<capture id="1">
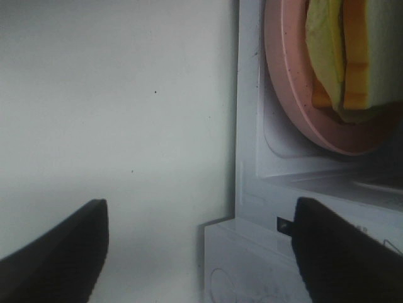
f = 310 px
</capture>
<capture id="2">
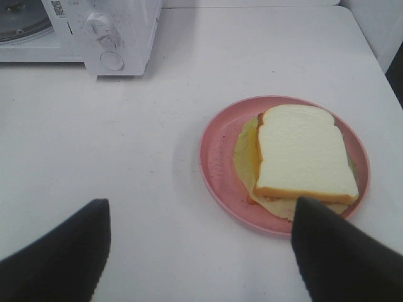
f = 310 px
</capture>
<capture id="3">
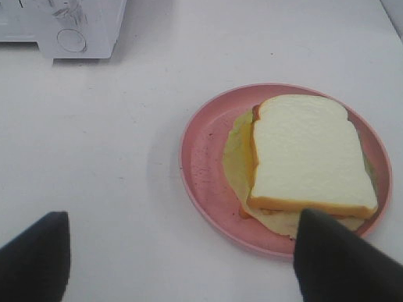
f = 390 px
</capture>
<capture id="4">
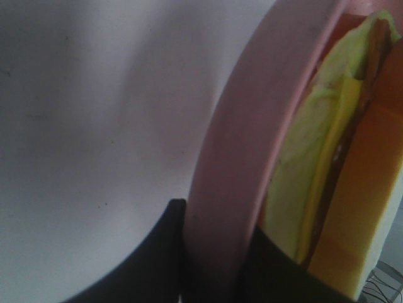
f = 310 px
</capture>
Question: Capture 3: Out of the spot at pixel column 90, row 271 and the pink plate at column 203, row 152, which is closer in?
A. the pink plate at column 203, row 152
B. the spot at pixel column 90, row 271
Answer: B

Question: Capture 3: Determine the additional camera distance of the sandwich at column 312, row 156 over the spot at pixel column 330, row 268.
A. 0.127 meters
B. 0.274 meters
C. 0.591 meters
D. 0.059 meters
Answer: B

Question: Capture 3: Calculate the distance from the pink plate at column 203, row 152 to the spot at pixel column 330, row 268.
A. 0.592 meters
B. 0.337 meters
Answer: B

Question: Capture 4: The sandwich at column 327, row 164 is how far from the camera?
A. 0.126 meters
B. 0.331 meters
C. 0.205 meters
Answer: A

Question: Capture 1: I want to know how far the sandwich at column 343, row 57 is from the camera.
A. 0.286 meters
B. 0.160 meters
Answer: A

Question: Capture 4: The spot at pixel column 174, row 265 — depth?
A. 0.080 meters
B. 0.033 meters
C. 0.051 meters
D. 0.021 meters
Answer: A

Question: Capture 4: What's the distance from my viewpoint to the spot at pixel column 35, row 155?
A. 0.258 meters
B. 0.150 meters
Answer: B

